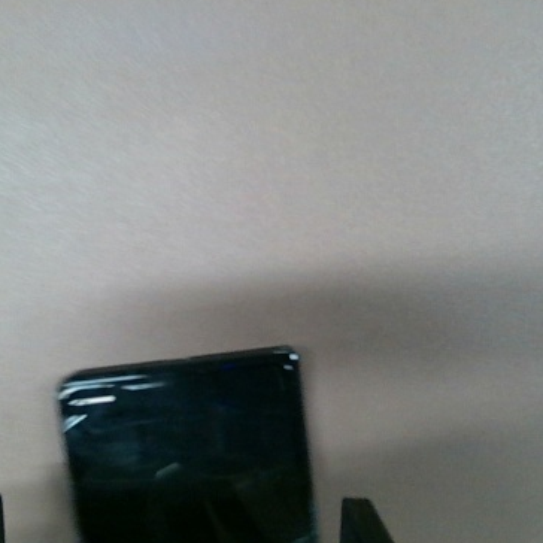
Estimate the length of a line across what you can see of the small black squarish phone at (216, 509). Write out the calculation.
True span ≈ 7.1 cm
Opposite edges: (78, 526), (312, 499)
Apparent span = √((312 − 78)² + (526 − 499)²) = 236 px
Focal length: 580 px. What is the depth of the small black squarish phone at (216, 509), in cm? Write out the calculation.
Depth = focal length × true span ÷ apparent span = 580 × 7.1 ÷ 236 = 17.4 cm
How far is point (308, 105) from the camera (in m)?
0.170
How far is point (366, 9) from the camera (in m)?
0.167
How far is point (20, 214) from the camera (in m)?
0.174
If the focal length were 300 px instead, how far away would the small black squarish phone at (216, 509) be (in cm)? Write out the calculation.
Depth = focal length × true span ÷ apparent span = 300 × 7.1 ÷ 236 = 9.0 cm
